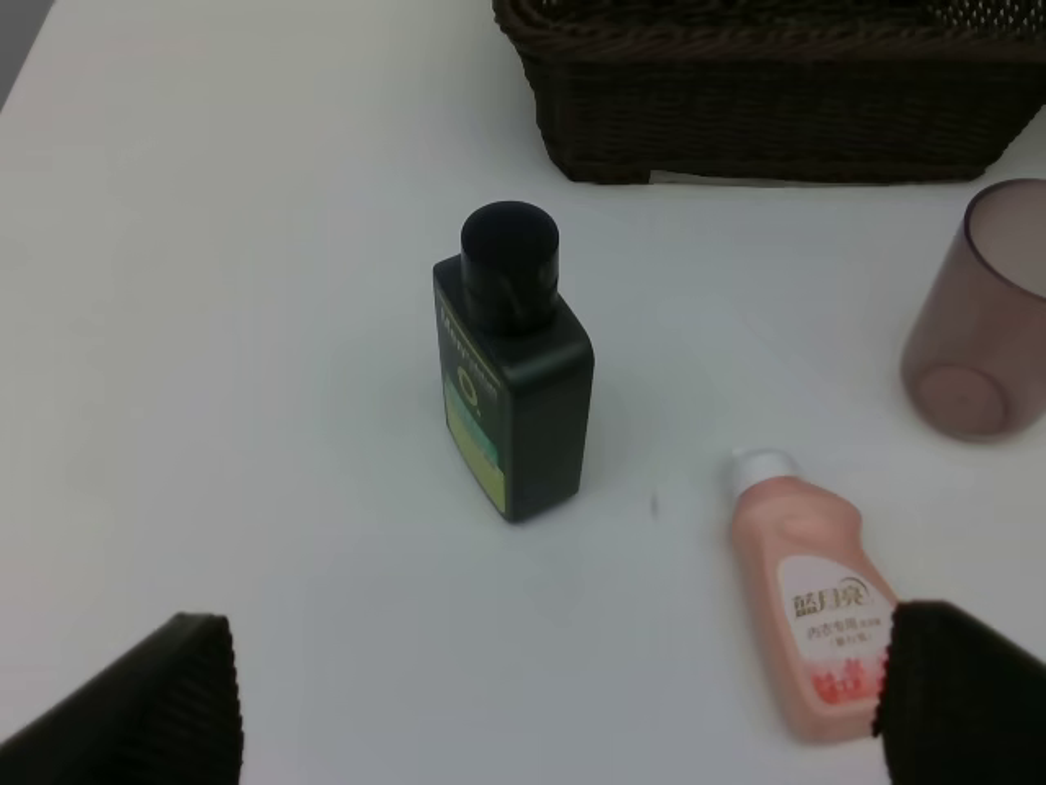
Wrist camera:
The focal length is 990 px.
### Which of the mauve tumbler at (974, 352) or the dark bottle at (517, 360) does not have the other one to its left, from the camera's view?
the dark bottle

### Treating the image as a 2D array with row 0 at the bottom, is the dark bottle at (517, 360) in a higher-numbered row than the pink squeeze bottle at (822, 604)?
yes

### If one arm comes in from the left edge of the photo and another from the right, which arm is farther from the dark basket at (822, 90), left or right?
left

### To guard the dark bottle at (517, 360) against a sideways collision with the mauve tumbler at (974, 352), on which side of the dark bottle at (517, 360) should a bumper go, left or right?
right

